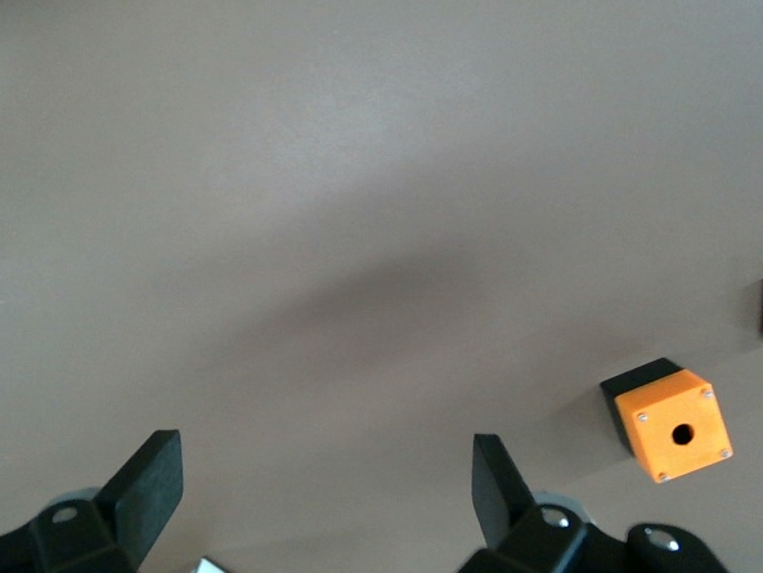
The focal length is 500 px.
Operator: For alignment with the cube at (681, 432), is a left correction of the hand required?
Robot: No
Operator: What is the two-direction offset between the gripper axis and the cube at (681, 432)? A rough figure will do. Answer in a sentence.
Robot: In the gripper frame, pointing the fingers straight at the cube at (681, 432) calls for a shift of 31 centimeters to the right and 13 centimeters down.
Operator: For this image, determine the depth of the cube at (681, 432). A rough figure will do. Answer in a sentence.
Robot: The depth of the cube at (681, 432) is 45 centimeters.
